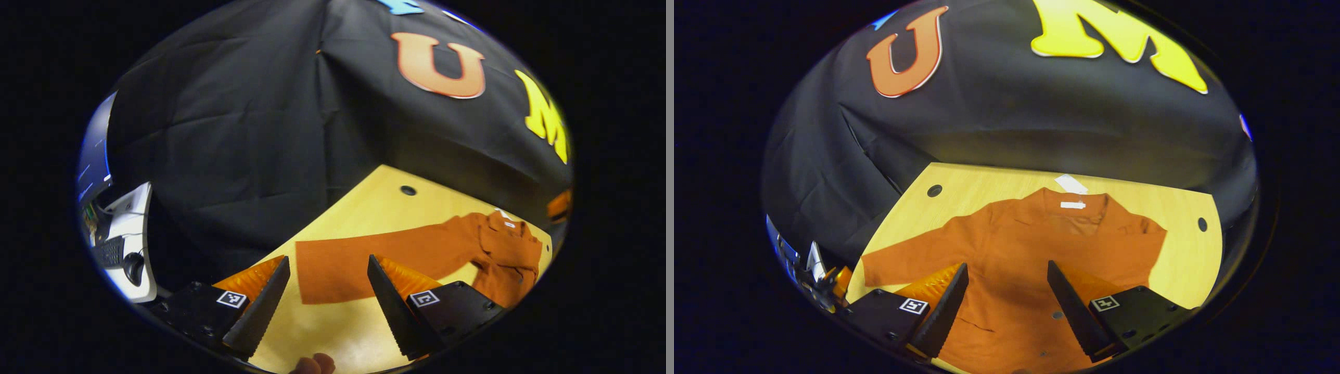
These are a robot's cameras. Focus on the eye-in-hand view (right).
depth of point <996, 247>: 328 mm.
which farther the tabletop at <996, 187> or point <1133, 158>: The tabletop at <996, 187>.
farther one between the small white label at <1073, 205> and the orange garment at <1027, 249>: The small white label.
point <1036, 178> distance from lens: 481 mm.
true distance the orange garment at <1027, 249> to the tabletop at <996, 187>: 234 mm.
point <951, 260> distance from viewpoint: 316 mm.
